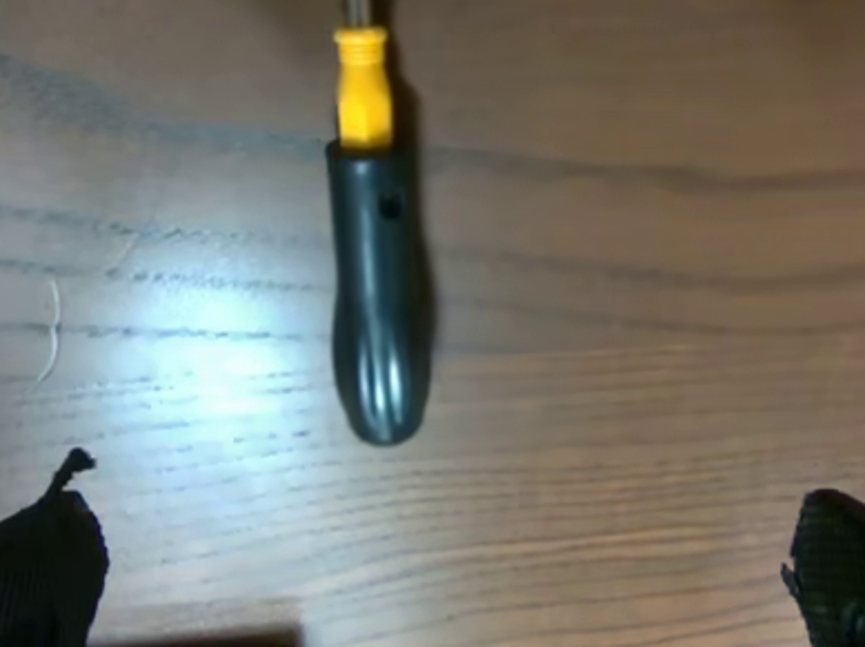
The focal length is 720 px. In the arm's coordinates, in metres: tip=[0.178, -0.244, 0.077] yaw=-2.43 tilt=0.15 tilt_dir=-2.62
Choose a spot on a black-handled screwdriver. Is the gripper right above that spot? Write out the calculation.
Black-handled screwdriver: pixel (374, 312)
Going straight down, the gripper lands at: (394, 297)
Offset right in the picture ≈ -0.004 m
Offset up in the picture ≈ -0.003 m
Picture right, in the arm's axes = (cos(yaw), sin(yaw)) = (cos(-2.43), sin(-2.43)) = (-0.757, -0.653)
Picture up, in the arm's axes = (-sin(yaw), cos(yaw)) = (0.653, -0.757)
Move = offset right · picture right + offset up · picture up = -0.004 · (-0.757, -0.653) + (-0.003) · (0.653, -0.757) = (0.001, 0.005) m
Goal = tip + move = (0.178, -0.244) + (0.001, 0.005) = (0.179, -0.239) m
Length of the move = √(0.001² + 0.005²) = 0.005 m
Lined up (within 0.02 m)? 0.005 < 0.02, so yes
